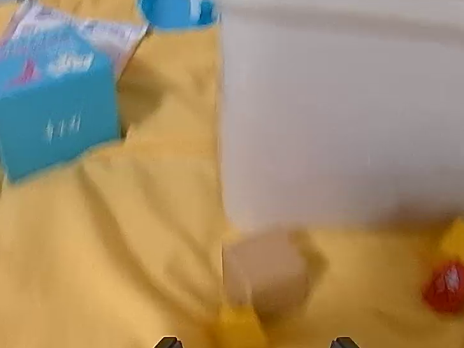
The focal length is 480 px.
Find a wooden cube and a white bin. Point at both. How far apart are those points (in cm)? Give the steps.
Wooden cube: pixel (264, 266), depth ≈ 20.0 cm
White bin: pixel (399, 76), depth ≈ 18.1 cm
Offset across the image ≈ 9.6 cm
Depth offset = 20.0 − 18.1 = 1.9 cm
Total distance = √(offset across the image² + depth offset²) = √(9.6² + 1.9²) = 9.8 cm
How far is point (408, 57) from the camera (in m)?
0.173
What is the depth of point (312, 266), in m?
0.233
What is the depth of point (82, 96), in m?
0.257
